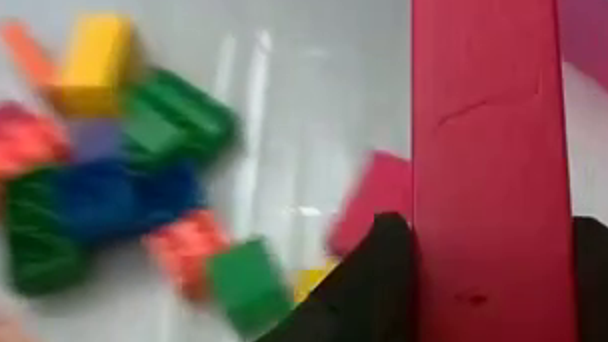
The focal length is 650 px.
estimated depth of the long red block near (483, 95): 100 millimeters.
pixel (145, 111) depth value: 369 millimeters.
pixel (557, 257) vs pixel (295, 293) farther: Pixel (295, 293).
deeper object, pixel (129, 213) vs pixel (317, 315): Pixel (129, 213).
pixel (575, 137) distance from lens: 355 millimeters.
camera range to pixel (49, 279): 332 millimeters.
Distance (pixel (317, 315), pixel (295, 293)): 253 millimeters.
